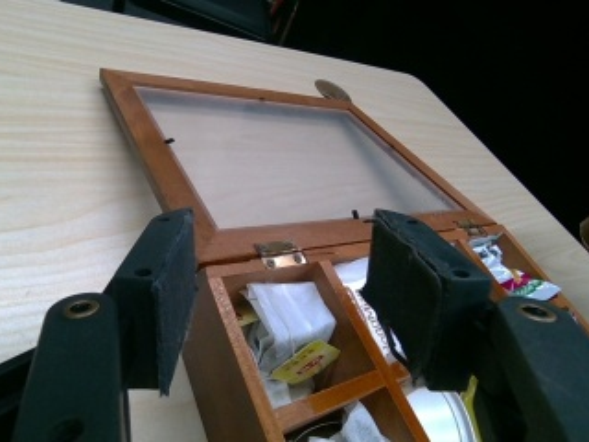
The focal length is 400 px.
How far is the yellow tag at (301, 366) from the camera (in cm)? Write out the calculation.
Actual size ≈ 2.7 cm
Opposite edges: (284, 380), (330, 344)
Size in pixels = √((330 − 284)² + (380 − 344)²) = 58 px
Depth = focal length × actual size / size in pixels = 400 × 2.7 / 58 = 18.6 cm
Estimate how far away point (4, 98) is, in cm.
25.1
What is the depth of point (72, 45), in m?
0.316
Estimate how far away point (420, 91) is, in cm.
60.6
